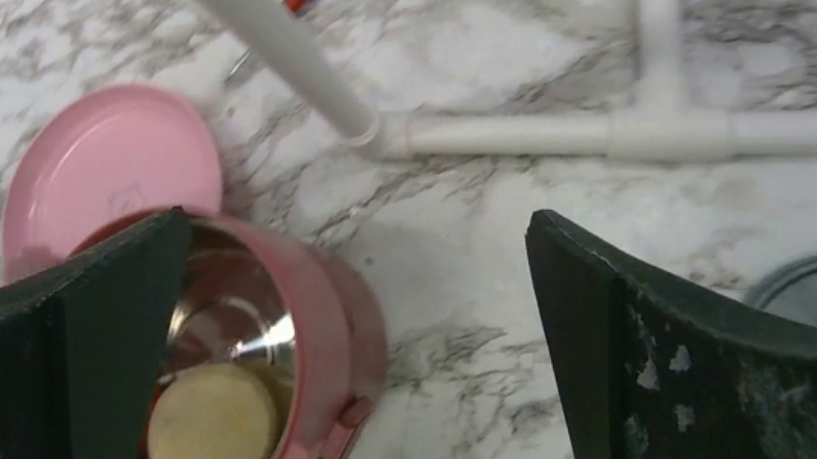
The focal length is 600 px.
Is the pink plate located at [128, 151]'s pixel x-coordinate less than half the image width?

yes

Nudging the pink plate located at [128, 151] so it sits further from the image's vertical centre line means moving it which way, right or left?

left

